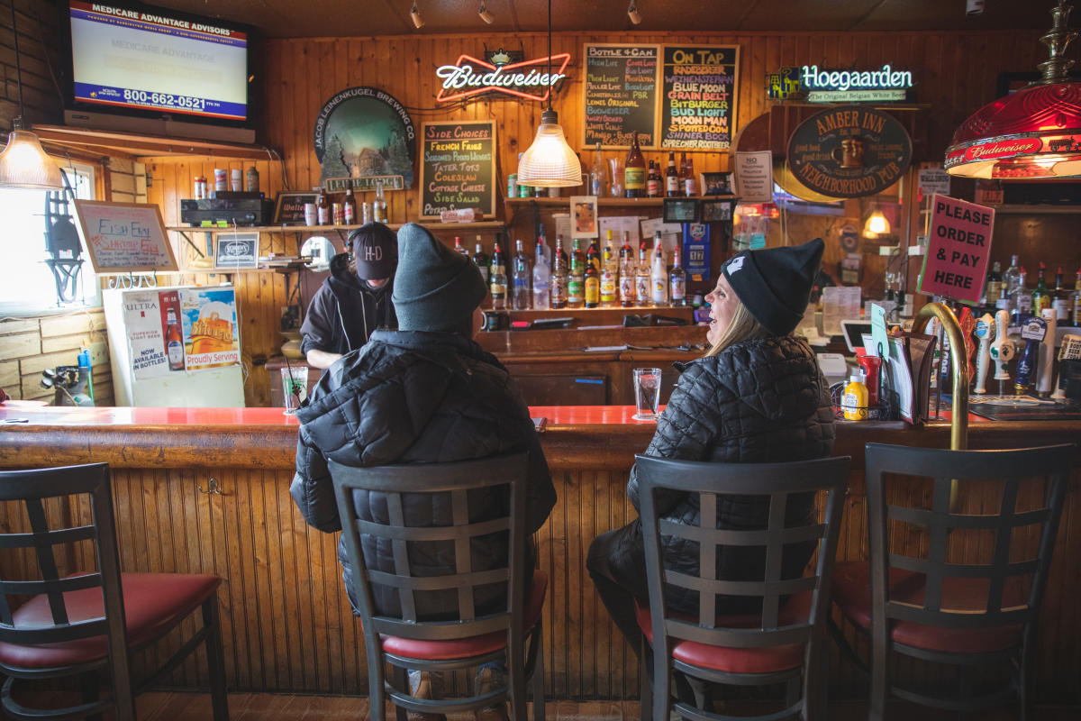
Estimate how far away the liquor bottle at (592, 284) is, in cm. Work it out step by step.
Endpoints: (592, 263), (592, 307)
True size ≈ 30.1 cm
Size in the image = 307 − 263 = 44 px
Focal length ≈ 690 px
Depth = focal length × true size / size in the image = 690 × 30.1 / 44 = 472.0 cm
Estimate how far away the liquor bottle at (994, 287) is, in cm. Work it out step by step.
Endpoints: (997, 261), (991, 308)
True size ≈ 32.2 cm
Size in the image = √((997 − 991)² + (308 − 261)²) = 47 px
Depth = focal length × true size / size in the image = 690 × 32.2 / 47 = 472.7 cm
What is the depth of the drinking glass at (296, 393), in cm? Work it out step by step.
Endpoints: (293, 366), (293, 413)
True size ≈ 14.6 cm
Size in the image = 413 − 366 = 47 px
Depth = focal length × true size / size in the image = 690 × 14.6 / 47 = 214.3 cm
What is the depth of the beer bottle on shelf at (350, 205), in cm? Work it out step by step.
Endpoints: (350, 181), (349, 225)
True size ≈ 30.1 cm
Size in the image = √((350 − 349)² + (225 − 181)²) = 44 px
Depth = focal length × true size / size in the image = 690 × 30.1 / 44 = 472.0 cm
